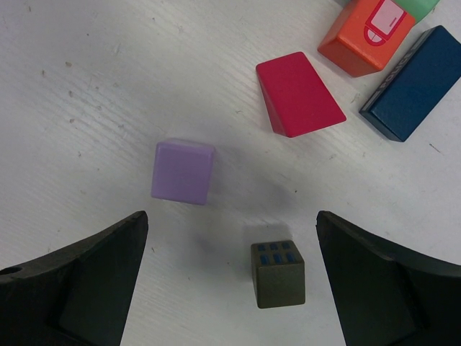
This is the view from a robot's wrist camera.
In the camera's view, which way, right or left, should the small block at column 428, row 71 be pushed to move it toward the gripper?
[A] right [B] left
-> B
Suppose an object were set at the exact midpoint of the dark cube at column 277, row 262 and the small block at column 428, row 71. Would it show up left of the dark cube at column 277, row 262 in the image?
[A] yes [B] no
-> B
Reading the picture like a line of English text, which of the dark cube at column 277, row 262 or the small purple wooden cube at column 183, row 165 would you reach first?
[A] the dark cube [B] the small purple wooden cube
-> B
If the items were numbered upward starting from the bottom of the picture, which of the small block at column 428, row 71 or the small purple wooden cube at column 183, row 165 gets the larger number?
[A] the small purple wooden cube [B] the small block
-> B
